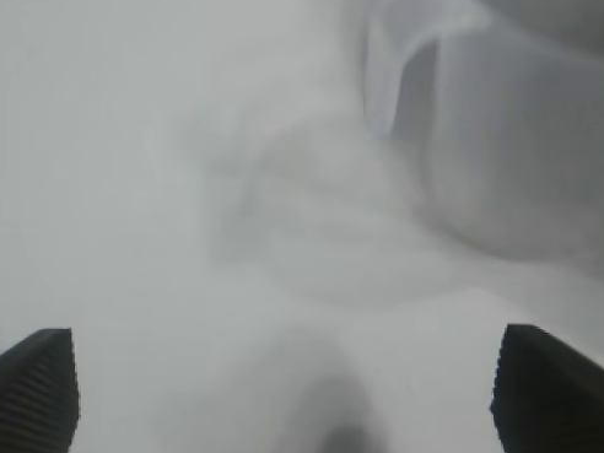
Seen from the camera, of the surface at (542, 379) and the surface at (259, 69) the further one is the surface at (259, 69).
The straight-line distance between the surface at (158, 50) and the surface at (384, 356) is one hundred fifty-eight millimetres.
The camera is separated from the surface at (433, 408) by one hundred seventy-seven millimetres.
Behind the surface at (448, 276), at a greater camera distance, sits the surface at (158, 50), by sixty-three millimetres.
